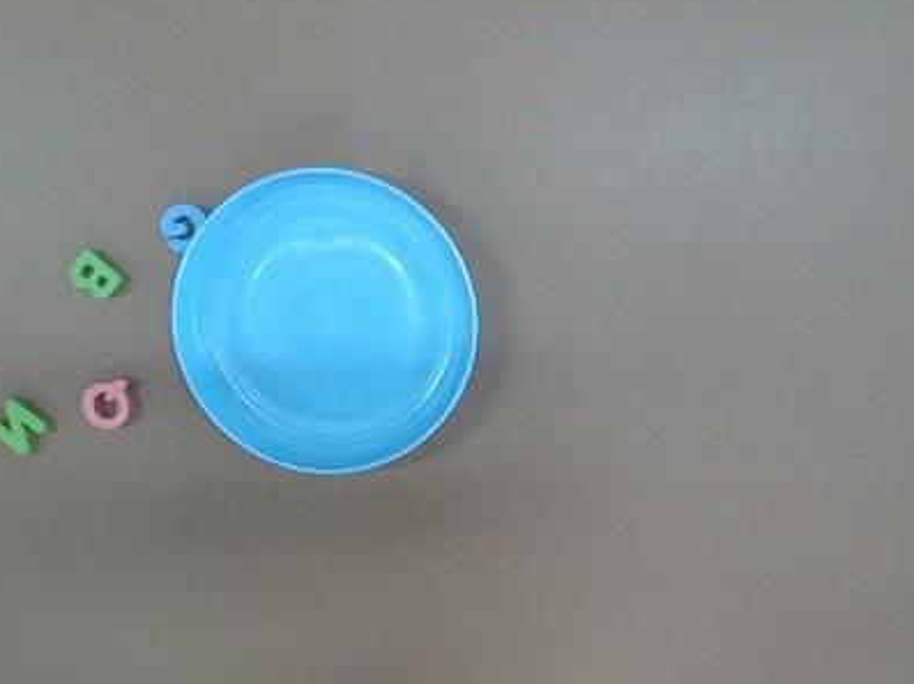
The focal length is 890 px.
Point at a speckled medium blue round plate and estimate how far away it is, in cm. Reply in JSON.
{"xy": [325, 321], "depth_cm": 59.4}
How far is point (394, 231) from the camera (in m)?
0.58
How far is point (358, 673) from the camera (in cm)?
64.5
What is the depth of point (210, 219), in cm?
56.1
